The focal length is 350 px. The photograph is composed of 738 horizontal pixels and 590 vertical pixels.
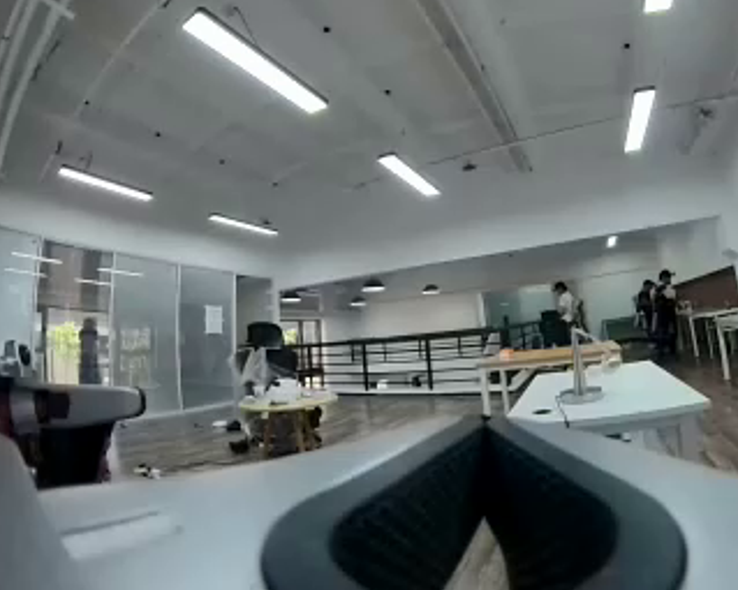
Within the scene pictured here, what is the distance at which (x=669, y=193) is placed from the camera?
342.1 centimetres

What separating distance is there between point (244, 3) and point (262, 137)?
7.337 feet

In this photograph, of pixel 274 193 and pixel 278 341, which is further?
pixel 274 193

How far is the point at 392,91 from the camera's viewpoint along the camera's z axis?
349.4 centimetres

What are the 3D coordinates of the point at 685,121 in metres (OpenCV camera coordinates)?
(3.810, -2.166, 2.756)

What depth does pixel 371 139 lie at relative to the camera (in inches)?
178.90

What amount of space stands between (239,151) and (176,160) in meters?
1.06

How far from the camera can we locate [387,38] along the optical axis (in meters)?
2.71

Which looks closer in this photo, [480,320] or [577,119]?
[577,119]

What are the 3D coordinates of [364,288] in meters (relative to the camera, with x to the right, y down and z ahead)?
(-0.086, -0.117, 6.169)

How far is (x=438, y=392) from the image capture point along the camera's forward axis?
18.090ft

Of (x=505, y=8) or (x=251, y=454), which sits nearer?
(x=505, y=8)

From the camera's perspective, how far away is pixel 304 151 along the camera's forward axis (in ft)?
16.22

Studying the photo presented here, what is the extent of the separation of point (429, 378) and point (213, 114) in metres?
4.81

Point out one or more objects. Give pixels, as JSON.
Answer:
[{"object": "lamp", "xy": [581, 371]}]

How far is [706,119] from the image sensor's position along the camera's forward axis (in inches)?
83.39

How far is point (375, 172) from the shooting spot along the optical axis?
215.65 inches

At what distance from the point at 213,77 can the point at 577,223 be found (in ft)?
16.17
